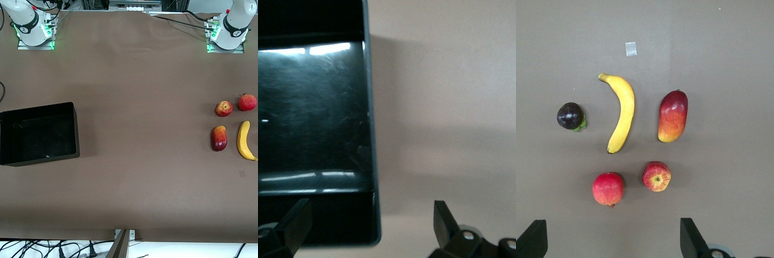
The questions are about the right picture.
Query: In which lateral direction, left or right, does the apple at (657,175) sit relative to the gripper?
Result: right
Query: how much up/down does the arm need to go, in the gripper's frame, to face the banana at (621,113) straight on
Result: up: 0.090 m
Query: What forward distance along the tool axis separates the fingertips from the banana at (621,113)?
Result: 0.381 m
